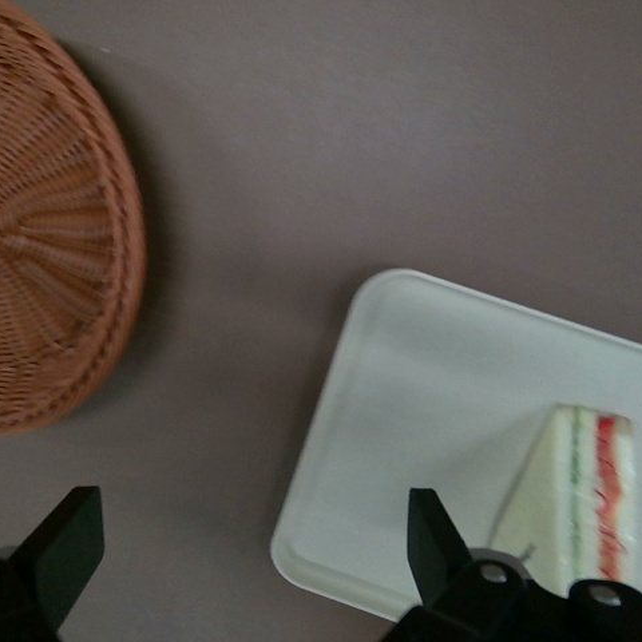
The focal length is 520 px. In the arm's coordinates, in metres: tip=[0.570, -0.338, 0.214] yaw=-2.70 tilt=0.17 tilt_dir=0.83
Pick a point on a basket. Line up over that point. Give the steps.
Basket: at (7, 237)
Spot straight below the gripper: (327, 333)
Error right in the image ≈ -0.228 m
Error up in the image ≈ 0.069 m
Image right, in the arm's axes = (cos(yaw), sin(yaw)) = (cos(-2.70), sin(-2.70)) = (-0.904, -0.427)
Image up, in the arm's axes = (-sin(yaw), cos(yaw)) = (0.427, -0.904)
Move = error right * image right + error up * image up = -0.228 * (-0.904, -0.427) + 0.069 * (0.427, -0.904) = (0.236, 0.035) m
Target = tip + move = (0.570, -0.338) + (0.236, 0.035) = (0.806, -0.303) m
Length of the move = sqrt(0.236^2 + 0.035^2) = 0.239 m
Lined up already (within 0.02 m)? 0.239 >= 0.02, so no
